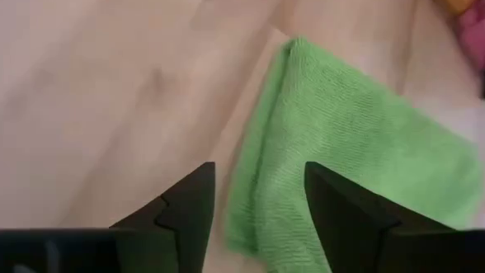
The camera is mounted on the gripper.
Would you say the green cloth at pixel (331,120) is left or right of the gripper? Answer: right
Let me know the depth of the green cloth. Answer: 19.5 centimeters
